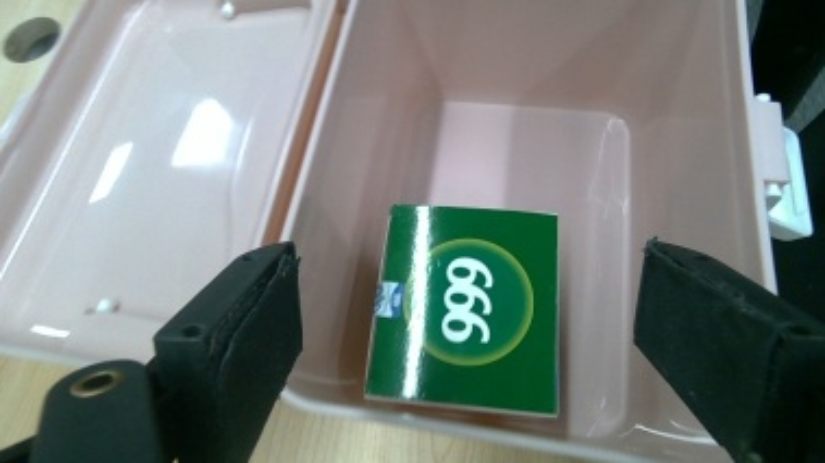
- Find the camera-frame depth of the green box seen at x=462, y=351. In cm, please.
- 18.4 cm
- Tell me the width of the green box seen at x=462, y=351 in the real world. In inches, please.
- 2.8 in
